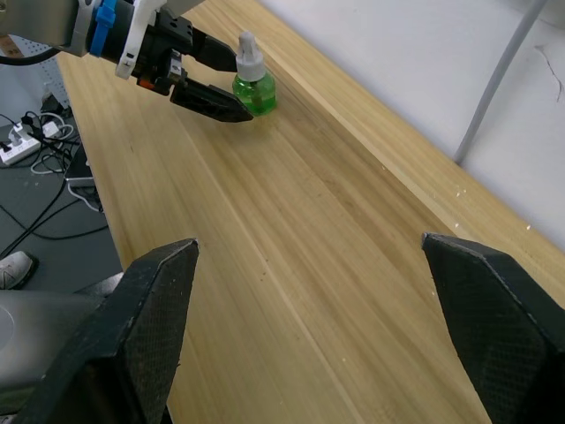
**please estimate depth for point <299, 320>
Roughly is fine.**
Roughly 24 centimetres from the viewpoint.

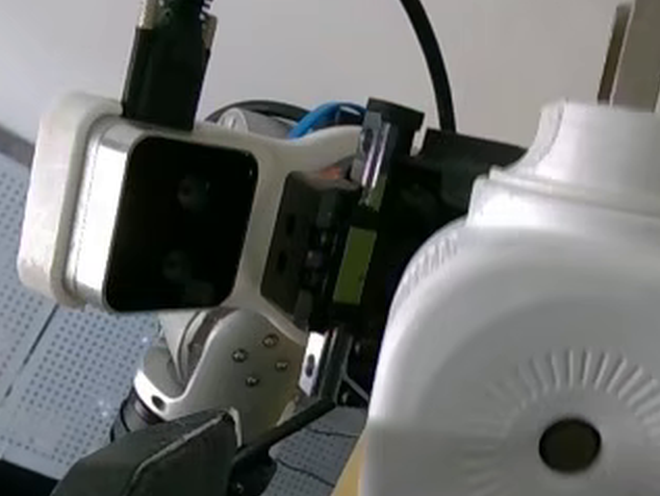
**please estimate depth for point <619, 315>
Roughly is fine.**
Roughly 9 centimetres from the viewpoint.

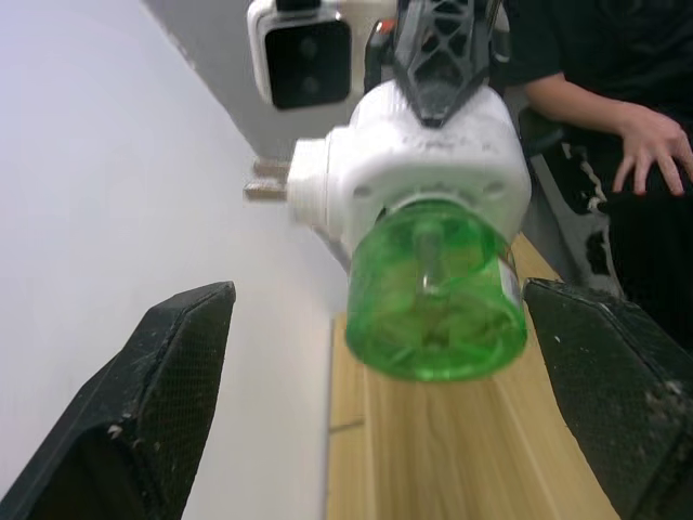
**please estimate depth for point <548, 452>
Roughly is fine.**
Roughly 31 centimetres from the viewpoint.

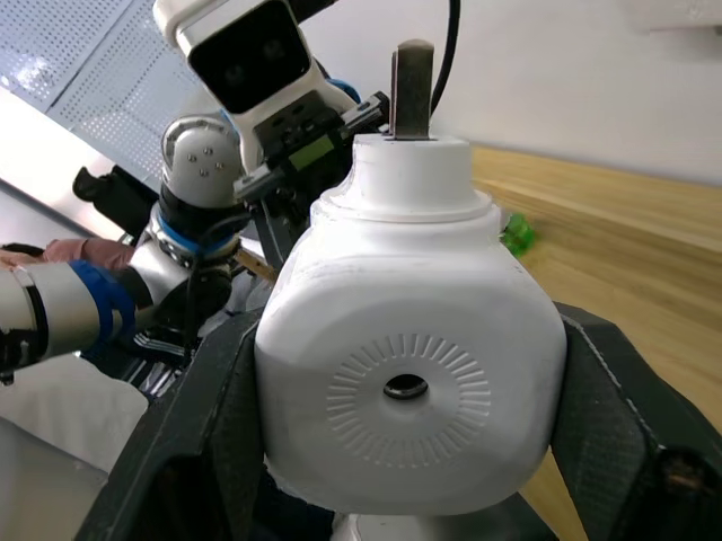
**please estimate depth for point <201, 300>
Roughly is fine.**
Roughly 36 centimetres from the viewpoint.

